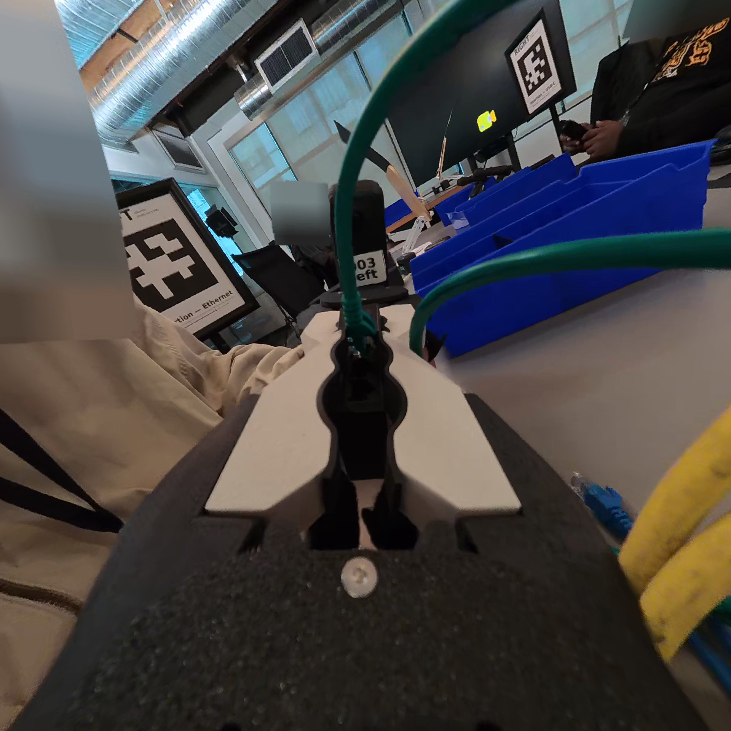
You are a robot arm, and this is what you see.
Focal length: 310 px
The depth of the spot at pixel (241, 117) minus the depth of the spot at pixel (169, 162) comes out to 0.67 meters.
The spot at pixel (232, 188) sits 4.84 meters from the camera.
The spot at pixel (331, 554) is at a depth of 0.05 meters.
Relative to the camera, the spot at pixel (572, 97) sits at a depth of 4.13 meters.
